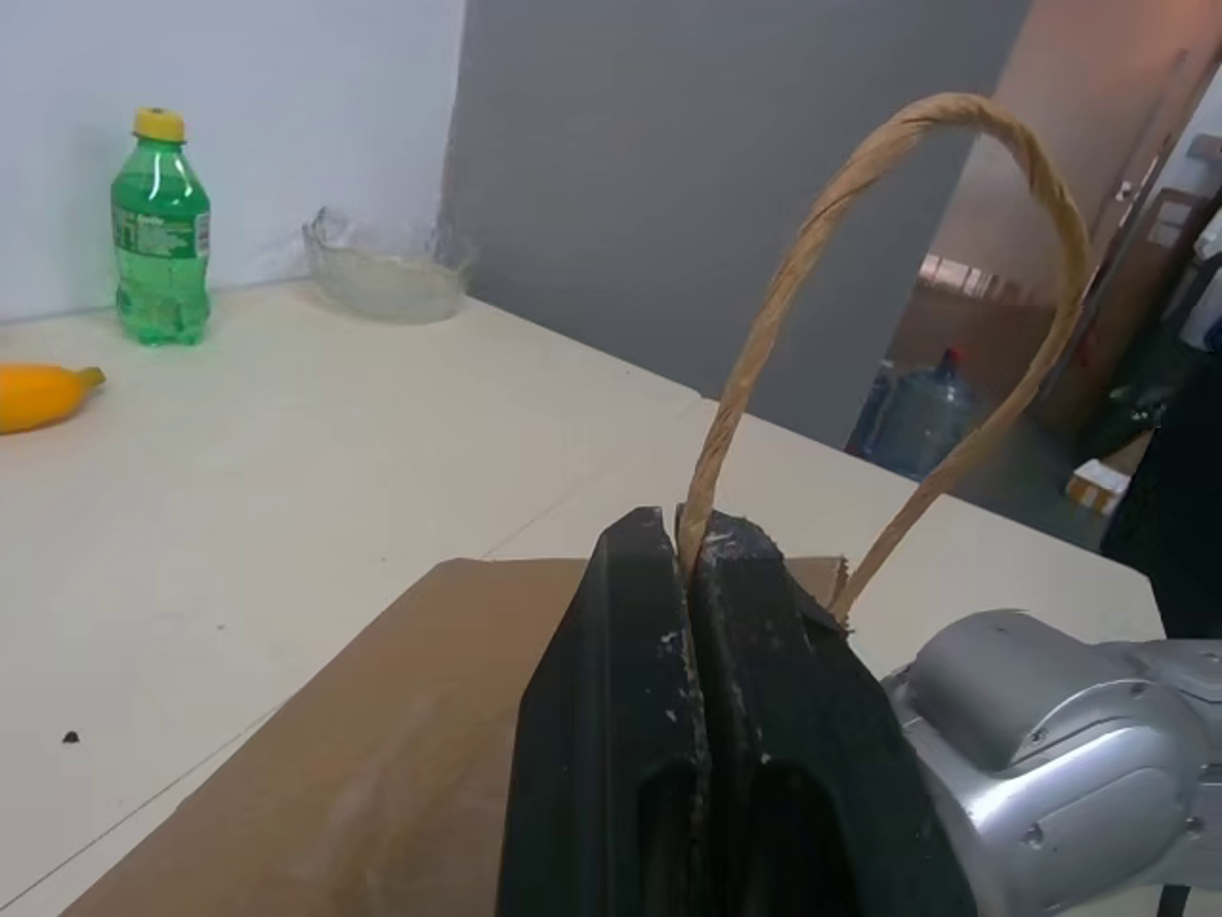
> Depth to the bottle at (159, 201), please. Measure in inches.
20.3 in.
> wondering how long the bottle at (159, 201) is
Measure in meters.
I'd guess 0.165 m.
